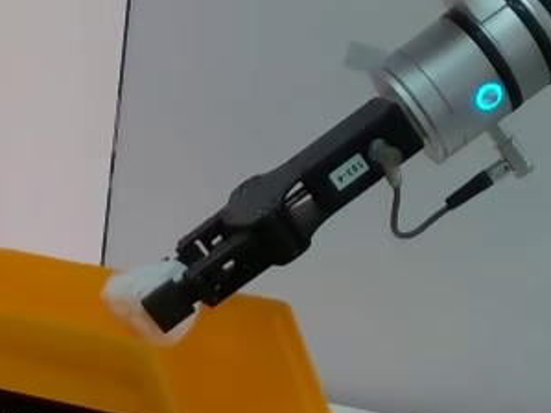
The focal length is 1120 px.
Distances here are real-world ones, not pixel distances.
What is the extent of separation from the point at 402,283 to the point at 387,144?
33.9 centimetres

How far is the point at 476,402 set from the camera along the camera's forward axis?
823mm

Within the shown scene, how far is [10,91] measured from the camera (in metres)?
0.76

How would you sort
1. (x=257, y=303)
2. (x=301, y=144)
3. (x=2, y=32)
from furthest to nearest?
(x=301, y=144) > (x=2, y=32) > (x=257, y=303)

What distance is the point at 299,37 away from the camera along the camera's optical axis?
84.7 cm

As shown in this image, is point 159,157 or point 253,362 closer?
point 253,362

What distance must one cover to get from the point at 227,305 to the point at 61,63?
318 mm

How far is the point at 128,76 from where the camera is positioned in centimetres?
88.9

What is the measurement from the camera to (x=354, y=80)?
83.6 cm

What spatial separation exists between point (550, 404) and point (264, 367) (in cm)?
32.8

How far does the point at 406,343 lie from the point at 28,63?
34.0 cm

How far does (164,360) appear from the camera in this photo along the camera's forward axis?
579 millimetres

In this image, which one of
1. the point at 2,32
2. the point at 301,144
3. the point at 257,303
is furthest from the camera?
the point at 301,144

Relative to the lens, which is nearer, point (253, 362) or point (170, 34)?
point (253, 362)

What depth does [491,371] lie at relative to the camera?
819 millimetres

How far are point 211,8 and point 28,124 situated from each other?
17.5 cm

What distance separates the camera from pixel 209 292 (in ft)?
1.68

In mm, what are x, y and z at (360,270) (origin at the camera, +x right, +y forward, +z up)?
(64, 842, -48)

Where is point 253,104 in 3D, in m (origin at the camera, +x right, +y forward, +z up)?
(-0.017, 0.860, 0.079)

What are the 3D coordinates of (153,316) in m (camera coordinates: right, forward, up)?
(-0.055, 0.508, -0.050)

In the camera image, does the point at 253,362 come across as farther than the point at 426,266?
No

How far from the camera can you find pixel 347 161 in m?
0.51

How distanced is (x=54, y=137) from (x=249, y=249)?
0.35 metres
